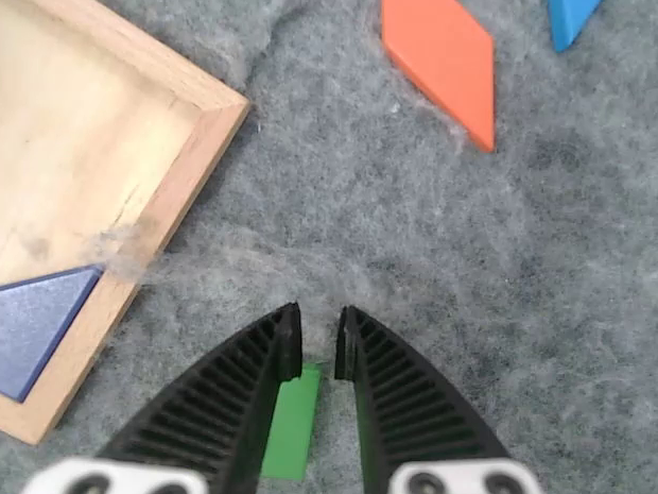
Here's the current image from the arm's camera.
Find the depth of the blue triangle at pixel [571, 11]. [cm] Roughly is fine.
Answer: The distance between the lens and the blue triangle at pixel [571, 11] is 16 cm.
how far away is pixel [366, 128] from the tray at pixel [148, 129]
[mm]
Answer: distance from the tray at pixel [148, 129] to pixel [366, 128] is roughly 69 mm
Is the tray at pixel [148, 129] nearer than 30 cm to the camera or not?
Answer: Yes.
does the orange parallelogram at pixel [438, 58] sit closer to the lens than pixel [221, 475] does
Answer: No.
